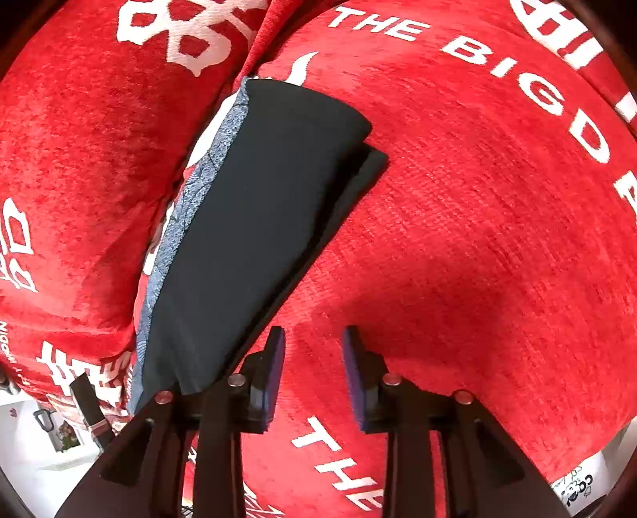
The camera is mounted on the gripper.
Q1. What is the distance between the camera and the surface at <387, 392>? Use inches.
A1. It's 2.8 in away.

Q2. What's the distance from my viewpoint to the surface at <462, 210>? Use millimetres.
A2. Close to 96 mm.

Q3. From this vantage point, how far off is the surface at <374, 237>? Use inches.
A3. 4.8 in or so.

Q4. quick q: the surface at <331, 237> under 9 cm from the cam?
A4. No.

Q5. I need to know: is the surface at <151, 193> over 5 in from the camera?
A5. Yes.

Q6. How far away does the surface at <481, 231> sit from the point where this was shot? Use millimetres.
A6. Around 91 mm.

